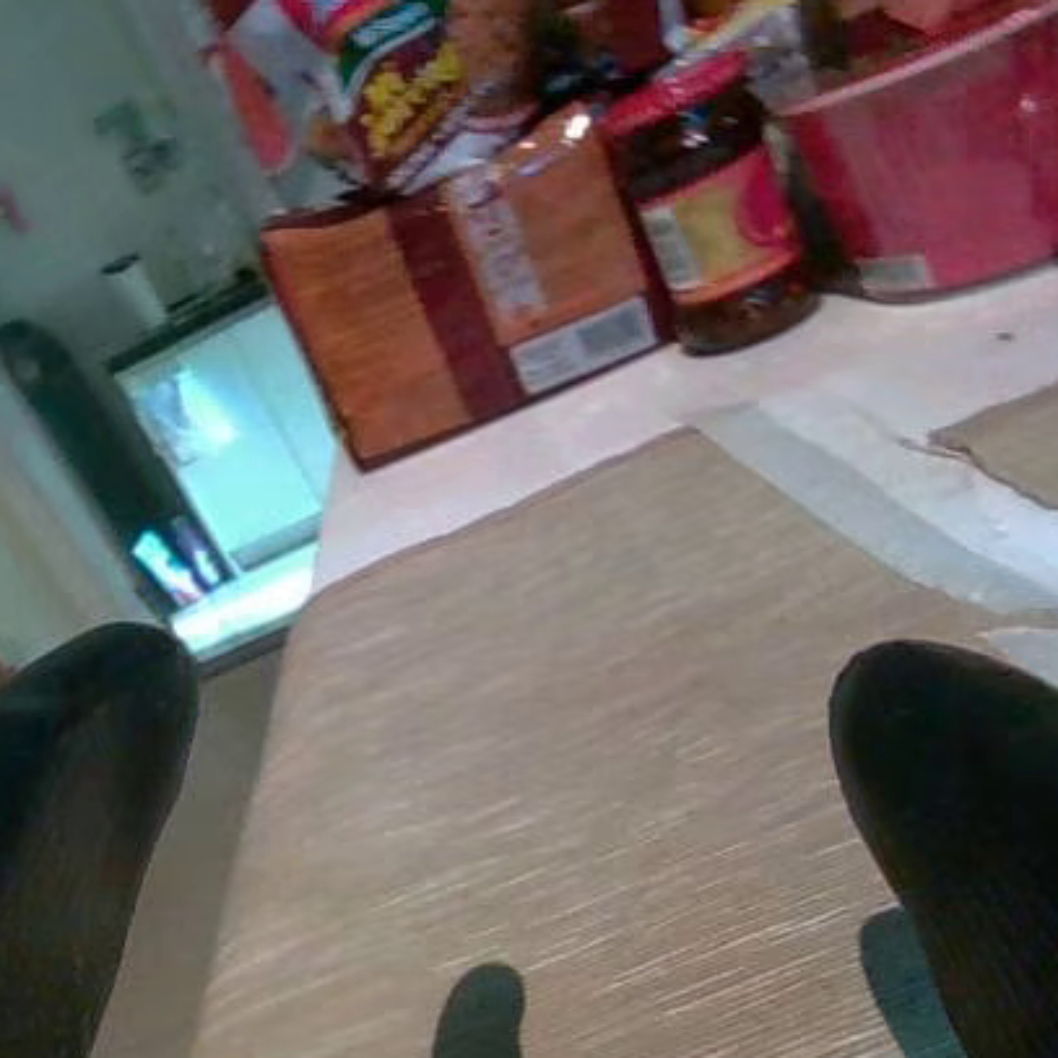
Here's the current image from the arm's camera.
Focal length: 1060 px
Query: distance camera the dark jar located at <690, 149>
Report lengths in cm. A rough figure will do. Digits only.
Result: 41
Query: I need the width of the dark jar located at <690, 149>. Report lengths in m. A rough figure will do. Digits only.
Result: 0.05
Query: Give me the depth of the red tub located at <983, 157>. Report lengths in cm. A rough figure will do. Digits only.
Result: 35
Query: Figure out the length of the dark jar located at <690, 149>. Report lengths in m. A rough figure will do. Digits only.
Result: 0.11
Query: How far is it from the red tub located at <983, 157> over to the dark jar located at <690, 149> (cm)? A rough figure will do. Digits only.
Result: 11
